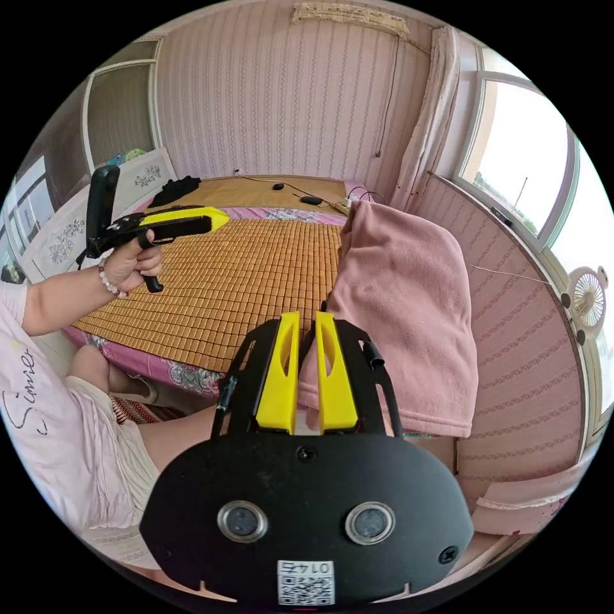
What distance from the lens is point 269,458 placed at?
42 millimetres

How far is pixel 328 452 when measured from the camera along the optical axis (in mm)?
44

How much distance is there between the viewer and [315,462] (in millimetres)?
42

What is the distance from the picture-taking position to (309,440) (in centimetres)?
4.8
